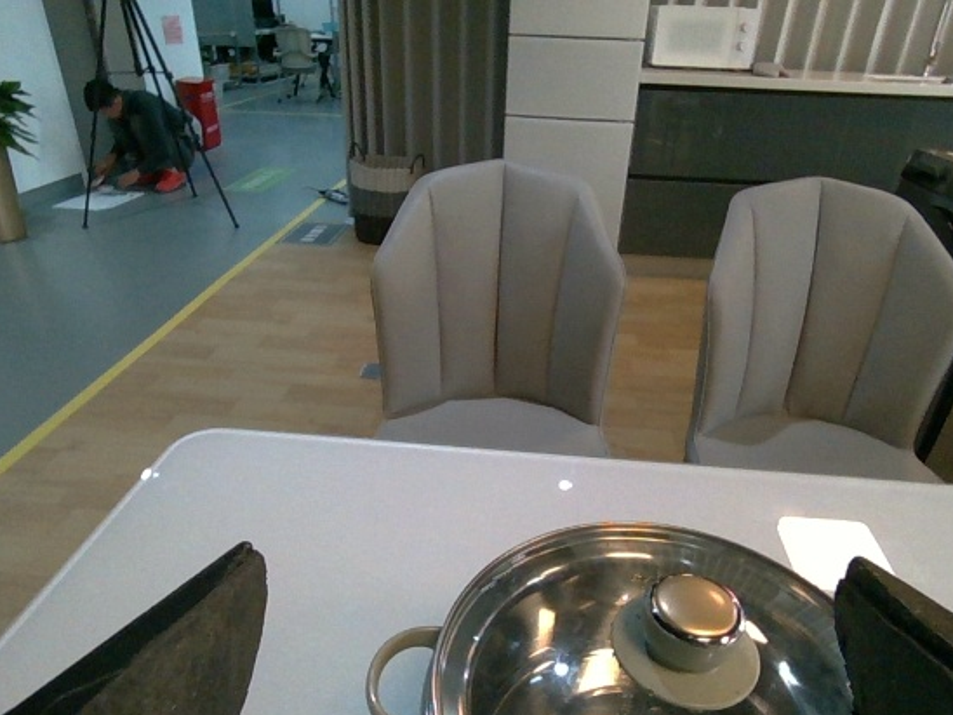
Up-down offset from the TCP line to the lid knob at (694, 620), per the wrist camera?

On the wrist cam picture, the lid knob at (694, 620) is away from where the fingers aim, vertically, by 0.158 metres down.

Camera view: the lid knob at (694, 620) left or right of the gripper?

The lid knob at (694, 620) lies to the gripper's right.

What is the projected distance from the fingertips to the lid knob at (694, 620) along the approach direction?

In the pointing direction, the distance still to close between the jaws and the lid knob at (694, 620) is 0.145 metres.

